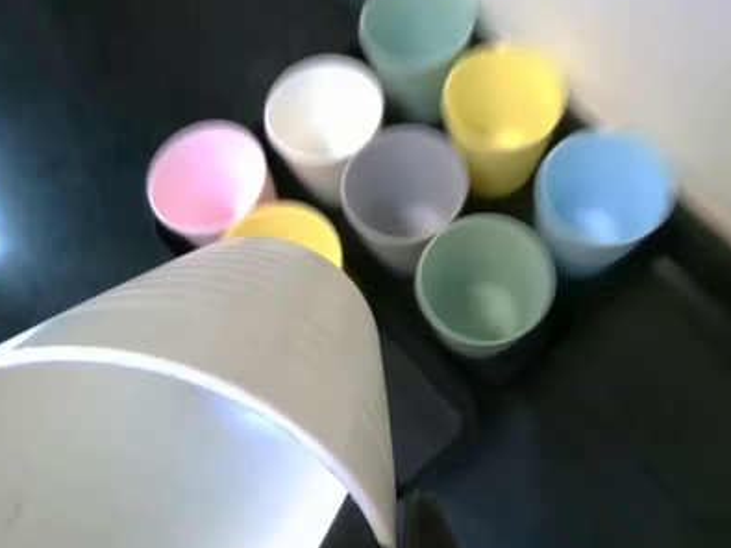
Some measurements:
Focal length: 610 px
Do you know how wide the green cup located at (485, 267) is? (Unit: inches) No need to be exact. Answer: 3 inches
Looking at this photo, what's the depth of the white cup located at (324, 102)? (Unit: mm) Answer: 412 millimeters
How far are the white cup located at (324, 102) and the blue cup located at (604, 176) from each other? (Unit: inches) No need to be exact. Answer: 8 inches
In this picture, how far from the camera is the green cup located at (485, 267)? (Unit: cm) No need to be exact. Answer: 39 centimeters
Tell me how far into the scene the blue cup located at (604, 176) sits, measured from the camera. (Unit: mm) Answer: 393 millimeters
